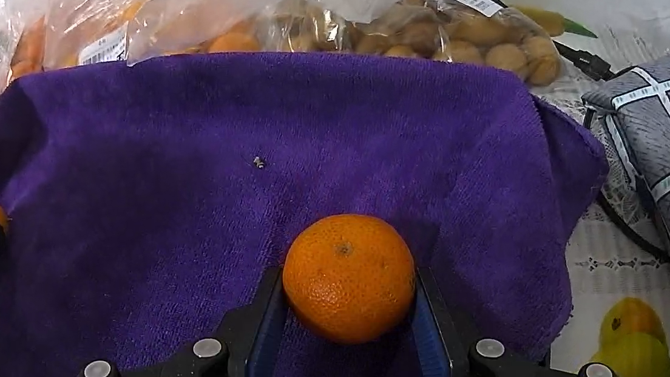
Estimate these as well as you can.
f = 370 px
(1) If the gripper picked up the purple cloth at (140, 203), would it bring it closer to the camera or farther from the camera to place it at the biggest orange at (349, 268)?
A: closer B: farther
Solution: A
(2) Which side is the grey checked cloth at (652, 98) on compared to the purple cloth at (140, 203) in the image, right or left?
A: left B: right
Solution: B
(3) If the robot picked up the biggest orange at (349, 268), would it need to carry it left or right to reach the purple cloth at (140, 203)?
A: right B: left
Solution: B
(4) In the robot's view, is the biggest orange at (349, 268) wider than 70 mm?
A: Yes B: No
Solution: B
(5) To get to the biggest orange at (349, 268), what vertical direction in the photo does the grey checked cloth at (652, 98) need to move in?
A: up B: down
Solution: B
